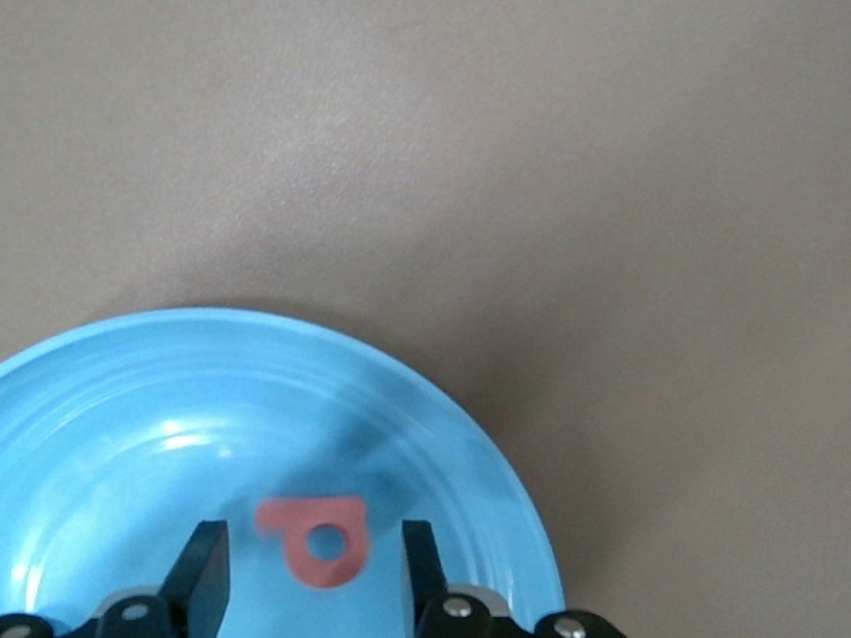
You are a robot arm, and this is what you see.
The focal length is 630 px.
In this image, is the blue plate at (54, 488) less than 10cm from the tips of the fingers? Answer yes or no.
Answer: yes
